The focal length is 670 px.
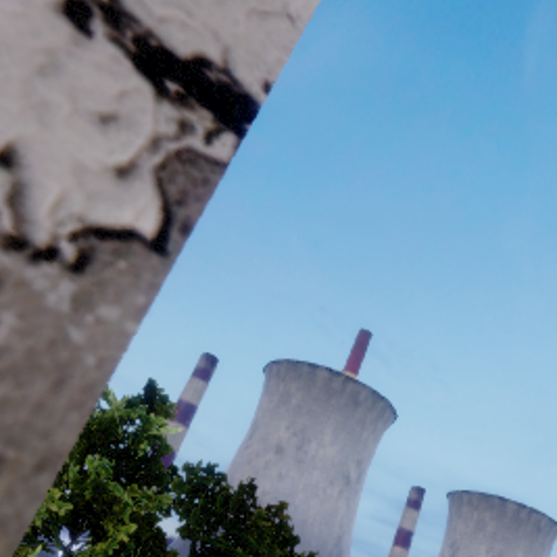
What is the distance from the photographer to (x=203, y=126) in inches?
31.4

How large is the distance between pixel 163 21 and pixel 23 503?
0.54 meters

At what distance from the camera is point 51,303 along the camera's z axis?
66 centimetres

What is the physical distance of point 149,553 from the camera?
18.6m

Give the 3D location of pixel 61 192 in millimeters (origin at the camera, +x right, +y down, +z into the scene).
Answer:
(-212, -83, 688)

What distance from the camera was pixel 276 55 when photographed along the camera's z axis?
0.88 m

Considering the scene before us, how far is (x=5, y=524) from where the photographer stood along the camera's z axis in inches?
23.9

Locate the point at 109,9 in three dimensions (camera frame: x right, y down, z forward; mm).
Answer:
(-179, -290, 754)

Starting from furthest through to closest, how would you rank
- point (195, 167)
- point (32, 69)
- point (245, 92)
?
point (245, 92), point (195, 167), point (32, 69)

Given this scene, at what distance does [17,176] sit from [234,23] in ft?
1.13

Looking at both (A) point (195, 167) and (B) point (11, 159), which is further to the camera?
(A) point (195, 167)

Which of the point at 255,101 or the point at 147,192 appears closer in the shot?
the point at 147,192

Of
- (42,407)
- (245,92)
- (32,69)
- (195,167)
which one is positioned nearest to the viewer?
(42,407)

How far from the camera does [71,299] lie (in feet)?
2.22

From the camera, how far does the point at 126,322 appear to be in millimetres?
704

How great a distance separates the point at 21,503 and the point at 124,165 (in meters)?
0.35

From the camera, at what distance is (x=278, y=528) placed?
20.1m

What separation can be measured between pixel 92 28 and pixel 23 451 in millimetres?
439

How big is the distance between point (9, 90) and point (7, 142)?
2.1 inches

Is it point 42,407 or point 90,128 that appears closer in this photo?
point 42,407

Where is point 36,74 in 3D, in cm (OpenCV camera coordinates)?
(-24, -20, 69)

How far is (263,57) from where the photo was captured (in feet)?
2.85

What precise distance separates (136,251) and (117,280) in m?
0.04
